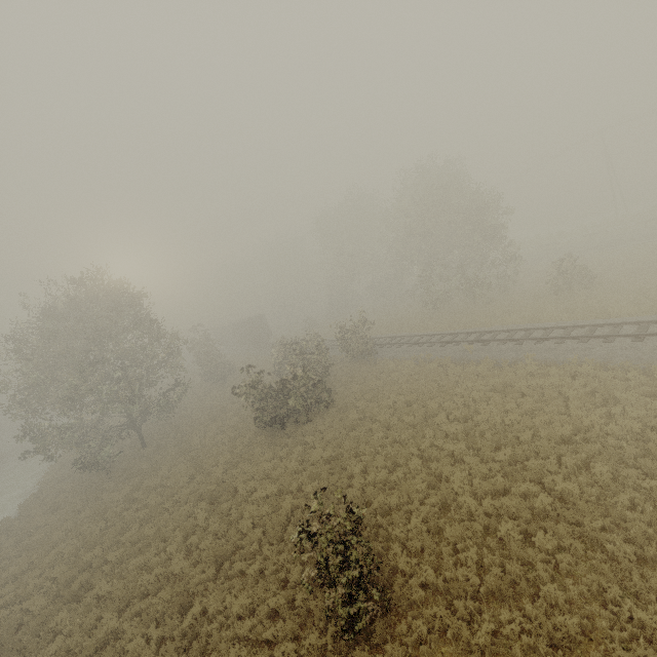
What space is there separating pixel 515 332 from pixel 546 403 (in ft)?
26.4

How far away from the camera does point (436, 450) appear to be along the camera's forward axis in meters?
14.0

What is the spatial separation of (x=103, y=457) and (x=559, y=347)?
29536mm

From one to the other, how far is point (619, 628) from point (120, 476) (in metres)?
26.6

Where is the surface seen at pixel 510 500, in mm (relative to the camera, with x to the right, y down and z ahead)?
(5430, 5124, 9789)

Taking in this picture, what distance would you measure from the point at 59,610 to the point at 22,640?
143 centimetres

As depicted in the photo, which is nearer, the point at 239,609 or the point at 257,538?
the point at 239,609

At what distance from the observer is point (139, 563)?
1384cm

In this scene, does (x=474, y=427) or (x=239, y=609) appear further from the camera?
(x=474, y=427)

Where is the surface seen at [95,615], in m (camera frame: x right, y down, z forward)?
(-8.46, 10.44, 11.95)

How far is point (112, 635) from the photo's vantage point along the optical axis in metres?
11.0

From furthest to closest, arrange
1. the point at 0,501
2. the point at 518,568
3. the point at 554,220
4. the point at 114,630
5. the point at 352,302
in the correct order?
the point at 554,220 > the point at 352,302 > the point at 0,501 > the point at 114,630 > the point at 518,568

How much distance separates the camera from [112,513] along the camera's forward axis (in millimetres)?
18266

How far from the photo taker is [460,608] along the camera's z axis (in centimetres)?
780

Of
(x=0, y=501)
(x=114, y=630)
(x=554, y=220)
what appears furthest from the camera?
(x=554, y=220)

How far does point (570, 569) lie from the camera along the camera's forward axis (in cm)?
801

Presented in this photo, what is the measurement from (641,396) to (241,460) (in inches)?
731

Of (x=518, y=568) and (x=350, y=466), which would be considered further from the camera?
(x=350, y=466)

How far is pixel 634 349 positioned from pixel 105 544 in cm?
2636

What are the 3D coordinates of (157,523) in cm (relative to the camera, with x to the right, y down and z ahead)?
(-841, 957, 1616)

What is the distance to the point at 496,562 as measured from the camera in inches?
338
